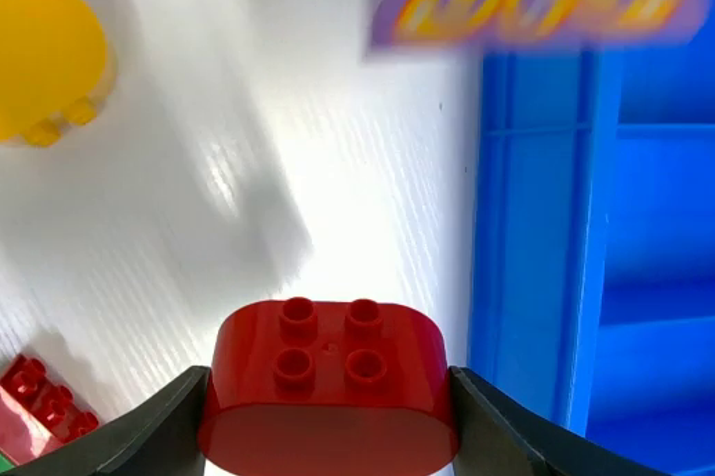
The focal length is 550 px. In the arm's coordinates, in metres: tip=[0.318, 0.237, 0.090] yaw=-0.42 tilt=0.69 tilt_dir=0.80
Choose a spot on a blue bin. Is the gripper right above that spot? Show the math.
Blue bin: pixel (621, 272)
Where the gripper would land: (328, 379)
Offset right in the image ≈ 0.195 m
Offset up in the image ≈ 0.005 m
Image right, in the arm's axes = (cos(yaw), sin(yaw)) = (cos(-0.42), sin(-0.42)) = (0.913, -0.408)
Image up, in the arm's axes = (-sin(yaw), cos(yaw)) = (0.408, 0.913)
Move = offset right × image right + offset up × image up = 0.195 × (0.913, -0.408) + 0.005 × (0.408, 0.913) = (0.180, -0.075) m
Goal = tip + move = (0.318, 0.237) + (0.180, -0.075) = (0.498, 0.162) m
Distance to move = √(0.180² + (-0.075)²) = 0.195 m
Lined up (within 0.02 m)? 0.195 ≥ 0.02, so no
